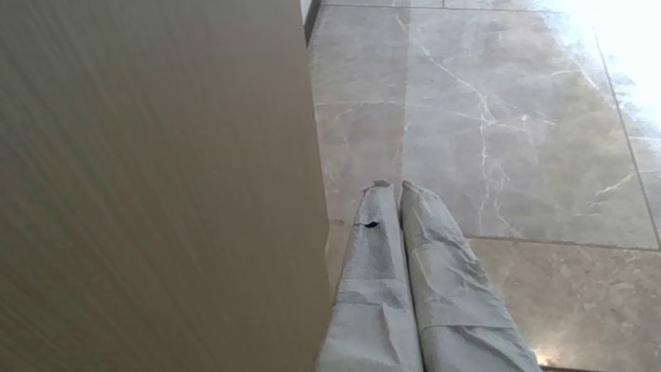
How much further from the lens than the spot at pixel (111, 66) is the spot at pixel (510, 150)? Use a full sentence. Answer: The extra depth of the spot at pixel (510, 150) over the spot at pixel (111, 66) is 35.6 inches.
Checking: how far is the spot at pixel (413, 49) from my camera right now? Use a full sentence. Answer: The spot at pixel (413, 49) lies at roughly 53.5 inches from the camera.
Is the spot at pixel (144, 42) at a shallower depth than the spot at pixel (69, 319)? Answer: no
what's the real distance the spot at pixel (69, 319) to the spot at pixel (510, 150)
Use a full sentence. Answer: The actual distance between the spot at pixel (69, 319) and the spot at pixel (510, 150) is close to 41.0 inches.
